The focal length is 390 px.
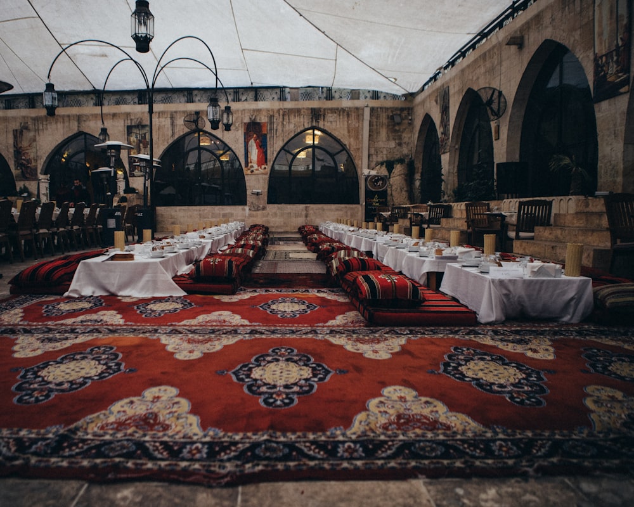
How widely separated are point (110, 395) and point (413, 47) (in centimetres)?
1037

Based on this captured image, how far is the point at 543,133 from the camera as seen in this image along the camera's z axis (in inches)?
350

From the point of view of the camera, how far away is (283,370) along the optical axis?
207 centimetres

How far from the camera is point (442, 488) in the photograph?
3.97 ft

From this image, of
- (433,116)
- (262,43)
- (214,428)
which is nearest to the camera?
(214,428)

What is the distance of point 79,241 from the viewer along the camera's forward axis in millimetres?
10164

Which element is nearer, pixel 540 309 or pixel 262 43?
pixel 540 309

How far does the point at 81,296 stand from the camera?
386cm

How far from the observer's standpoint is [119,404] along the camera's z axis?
5.54 feet

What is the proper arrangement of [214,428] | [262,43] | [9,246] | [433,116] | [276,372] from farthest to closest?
[433,116], [262,43], [9,246], [276,372], [214,428]

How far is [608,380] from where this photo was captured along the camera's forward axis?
198 cm

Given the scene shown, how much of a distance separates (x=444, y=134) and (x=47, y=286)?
463 inches

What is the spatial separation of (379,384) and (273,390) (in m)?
0.52

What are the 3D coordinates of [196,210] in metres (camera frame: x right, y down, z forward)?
(-4.86, -1.72, 15.62)

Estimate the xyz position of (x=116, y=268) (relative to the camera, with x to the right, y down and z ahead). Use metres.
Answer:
(-2.04, 0.15, 3.94)

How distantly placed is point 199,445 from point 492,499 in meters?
0.98

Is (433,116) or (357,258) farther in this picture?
(433,116)

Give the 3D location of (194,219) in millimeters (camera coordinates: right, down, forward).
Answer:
(-4940, -1366, 15633)

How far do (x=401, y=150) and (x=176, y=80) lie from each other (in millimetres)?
8818

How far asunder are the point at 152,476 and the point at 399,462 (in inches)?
31.9

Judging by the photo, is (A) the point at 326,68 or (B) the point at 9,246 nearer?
(B) the point at 9,246

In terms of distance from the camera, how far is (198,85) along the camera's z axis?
14.5 m

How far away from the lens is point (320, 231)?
40.6 ft
